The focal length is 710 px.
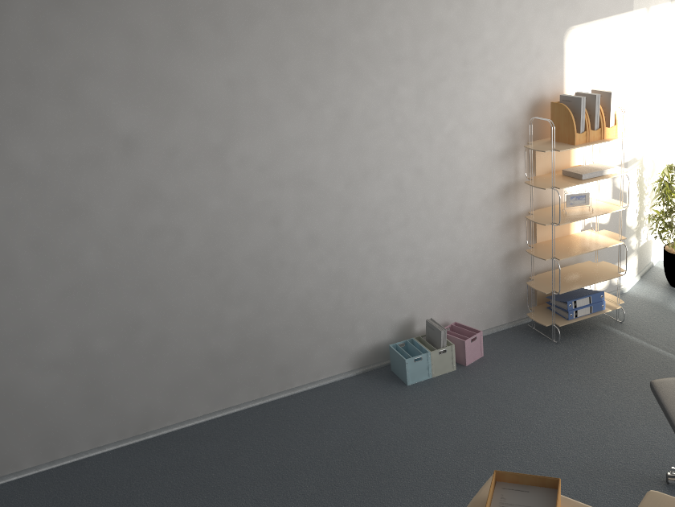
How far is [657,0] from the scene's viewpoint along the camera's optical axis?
5243mm

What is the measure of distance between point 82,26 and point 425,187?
226 cm

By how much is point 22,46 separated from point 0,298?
4.37 feet

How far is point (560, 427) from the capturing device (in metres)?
4.06

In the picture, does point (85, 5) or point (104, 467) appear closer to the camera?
point (85, 5)

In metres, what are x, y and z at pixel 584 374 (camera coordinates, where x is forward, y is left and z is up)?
(4.56, -1.60, -0.78)

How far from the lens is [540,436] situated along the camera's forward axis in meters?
4.00

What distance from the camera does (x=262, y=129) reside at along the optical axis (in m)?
4.18

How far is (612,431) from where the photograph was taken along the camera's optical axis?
3.97 m

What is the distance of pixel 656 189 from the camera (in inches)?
232

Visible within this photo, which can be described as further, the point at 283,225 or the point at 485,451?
the point at 283,225

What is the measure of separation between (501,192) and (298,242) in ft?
4.95

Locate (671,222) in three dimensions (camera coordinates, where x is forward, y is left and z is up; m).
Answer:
(5.42, -2.58, 0.24)

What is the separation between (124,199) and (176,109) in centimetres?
58

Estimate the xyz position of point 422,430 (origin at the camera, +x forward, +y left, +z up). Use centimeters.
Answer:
(419, -50, -104)

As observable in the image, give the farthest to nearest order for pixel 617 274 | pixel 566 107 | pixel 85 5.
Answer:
pixel 617 274 → pixel 566 107 → pixel 85 5

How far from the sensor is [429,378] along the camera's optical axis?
4728 mm

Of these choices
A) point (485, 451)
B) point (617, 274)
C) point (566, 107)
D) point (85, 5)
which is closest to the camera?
point (85, 5)

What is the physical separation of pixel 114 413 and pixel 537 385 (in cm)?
263

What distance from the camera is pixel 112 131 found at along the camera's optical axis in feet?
12.7

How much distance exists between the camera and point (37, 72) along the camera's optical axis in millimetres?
3663

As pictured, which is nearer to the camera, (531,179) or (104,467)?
(104,467)

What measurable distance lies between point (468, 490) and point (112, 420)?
2159 millimetres
